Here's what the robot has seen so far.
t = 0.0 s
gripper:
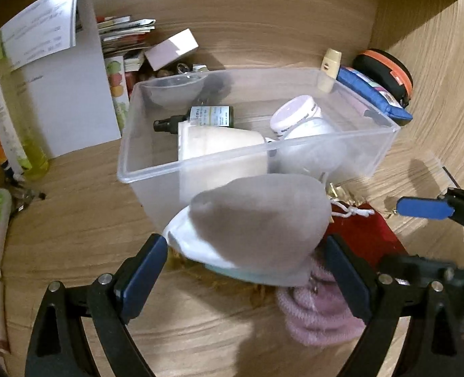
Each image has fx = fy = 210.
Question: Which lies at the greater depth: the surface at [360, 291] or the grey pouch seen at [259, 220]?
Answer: The grey pouch seen at [259, 220].

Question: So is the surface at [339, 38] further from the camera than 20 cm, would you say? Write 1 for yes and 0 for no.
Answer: 1

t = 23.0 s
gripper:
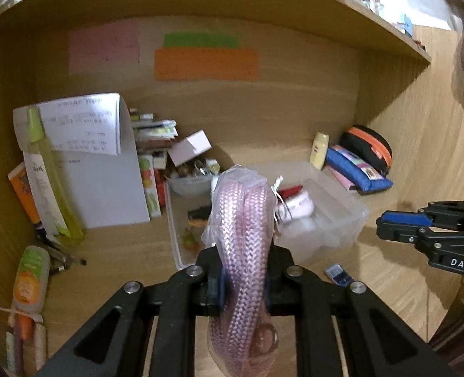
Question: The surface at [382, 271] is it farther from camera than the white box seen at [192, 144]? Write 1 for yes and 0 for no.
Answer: 0

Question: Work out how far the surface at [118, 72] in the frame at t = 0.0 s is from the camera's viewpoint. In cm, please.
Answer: About 19.5 cm.

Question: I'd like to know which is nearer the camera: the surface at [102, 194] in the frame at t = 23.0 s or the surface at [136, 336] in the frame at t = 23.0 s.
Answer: The surface at [136, 336] in the frame at t = 23.0 s.

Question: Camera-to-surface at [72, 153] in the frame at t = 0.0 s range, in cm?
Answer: About 22.5 cm.

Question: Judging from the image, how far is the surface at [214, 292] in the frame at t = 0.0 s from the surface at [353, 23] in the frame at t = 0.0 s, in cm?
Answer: About 56.0 cm.

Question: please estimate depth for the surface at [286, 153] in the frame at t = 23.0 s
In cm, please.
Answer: About 49.6 cm.

